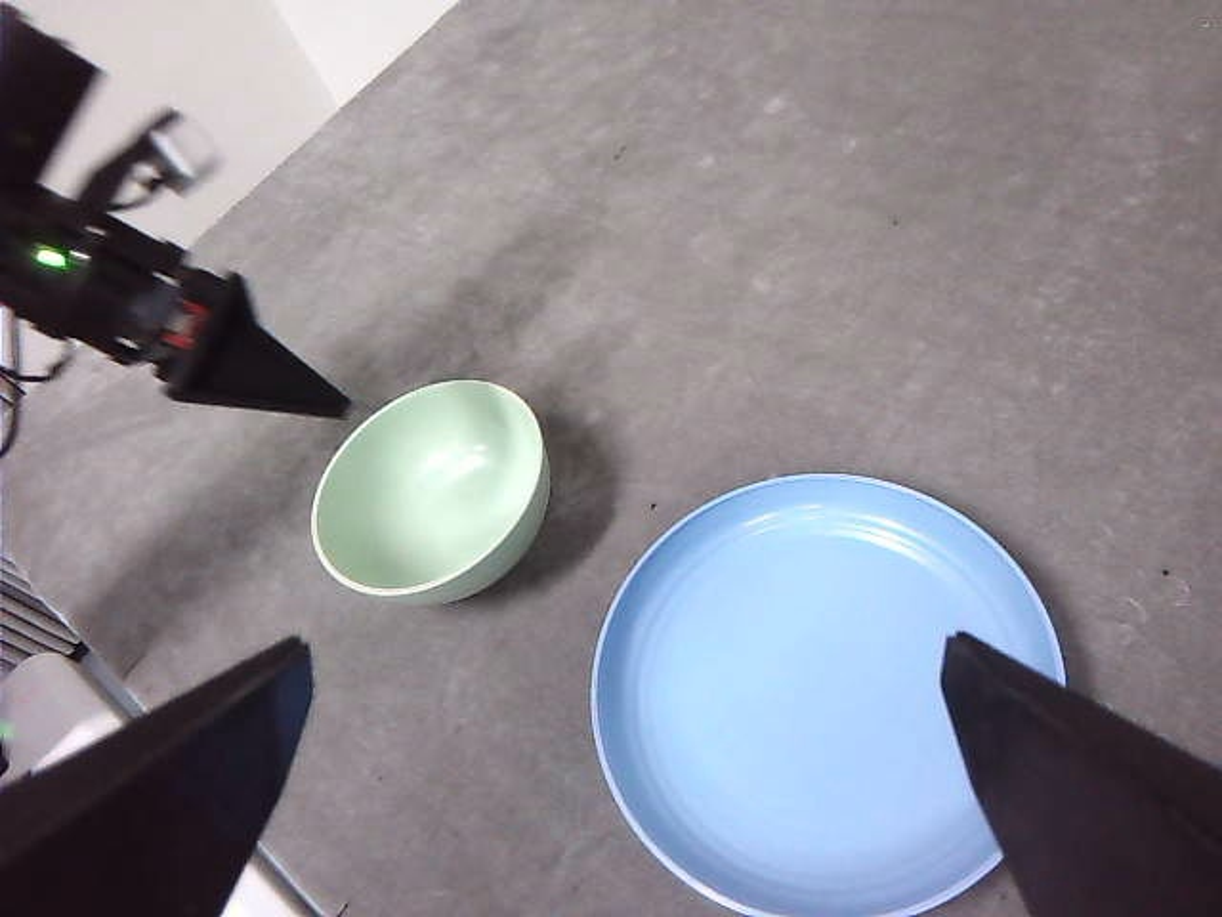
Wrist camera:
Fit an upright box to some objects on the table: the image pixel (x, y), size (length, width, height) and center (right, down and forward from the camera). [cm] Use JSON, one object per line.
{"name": "light green bowl", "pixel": [438, 493], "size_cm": [13.7, 13.3, 5.2], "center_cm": [-9.3, 2.4, 49.2]}

